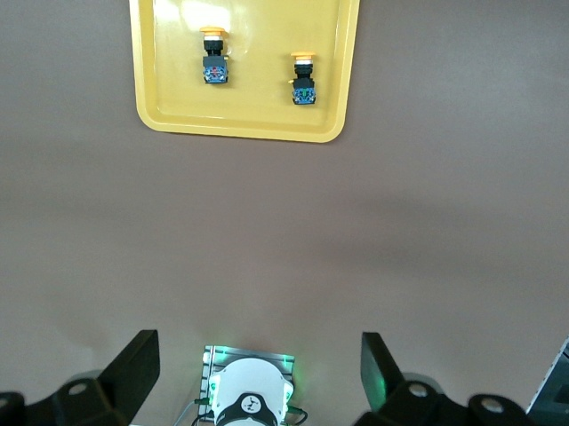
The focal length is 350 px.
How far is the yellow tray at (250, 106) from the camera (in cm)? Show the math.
True span ~ 33.4 cm
Edges: (134, 71), (350, 71)
Span in the image = 350 - 134 = 216 px
Depth = focal length * true span / span in the image = 350 * 33.4 / 216 = 54.1 cm
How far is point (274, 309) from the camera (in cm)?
70.8
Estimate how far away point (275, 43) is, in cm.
54.1
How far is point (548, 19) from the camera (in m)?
0.531
